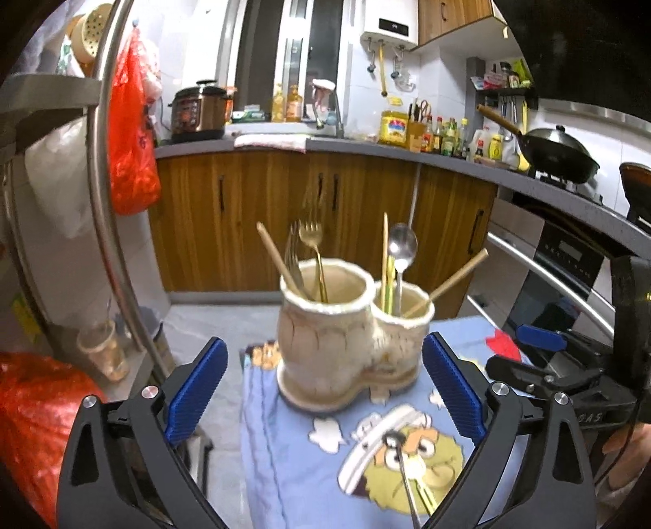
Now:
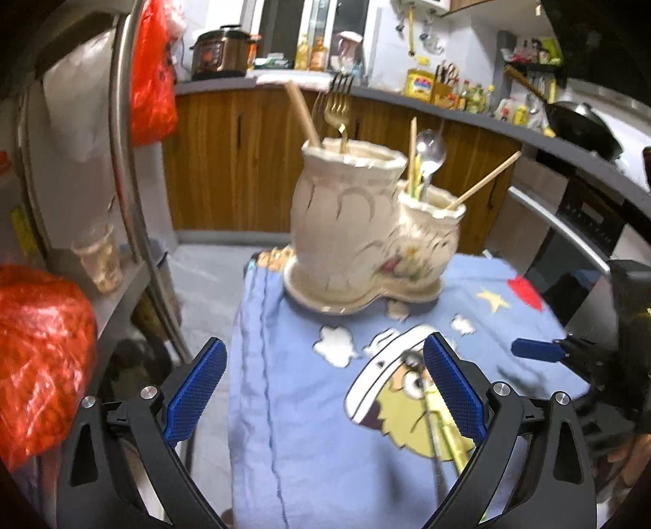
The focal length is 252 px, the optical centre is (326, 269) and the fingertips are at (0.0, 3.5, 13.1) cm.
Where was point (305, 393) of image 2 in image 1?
[305, 476]
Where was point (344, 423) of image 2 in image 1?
[338, 495]
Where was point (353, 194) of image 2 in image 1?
[329, 333]
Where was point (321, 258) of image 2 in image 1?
[307, 375]
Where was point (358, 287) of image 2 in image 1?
[341, 389]
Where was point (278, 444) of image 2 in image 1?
[289, 515]
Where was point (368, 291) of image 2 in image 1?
[350, 388]
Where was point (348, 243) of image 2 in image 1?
[328, 365]
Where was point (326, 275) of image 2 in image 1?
[313, 386]
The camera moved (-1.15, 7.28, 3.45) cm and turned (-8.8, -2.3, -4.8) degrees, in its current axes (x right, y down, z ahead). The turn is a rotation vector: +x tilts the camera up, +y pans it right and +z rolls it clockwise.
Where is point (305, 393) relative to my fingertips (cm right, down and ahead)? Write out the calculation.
Match in image 1: (305, 476)
Lens distortion: too large to triangulate
Depth by eye ≈ 17.6 cm
Right of the camera ≈ -1.6 cm
Down from the camera ≈ 9.6 cm
Offset = (right, down, depth) - fingertips = (-1.6, 9.6, 17.6) - (0.0, 3.5, 13.1) = (-1.6, 6.1, 4.5) cm
Between the fingers? no
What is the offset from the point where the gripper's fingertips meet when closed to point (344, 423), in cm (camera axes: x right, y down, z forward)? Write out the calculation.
Match in image 1: (338, 495)
Lens distortion: too large to triangulate
Depth by eye ≈ 16.0 cm
Right of the camera ≈ 1.3 cm
Down from the camera ≈ 11.4 cm
Offset = (right, down, depth) - fingertips = (1.3, 11.4, 16.0) - (0.0, 3.5, 13.1) = (1.3, 7.9, 2.9) cm
Between the fingers? no
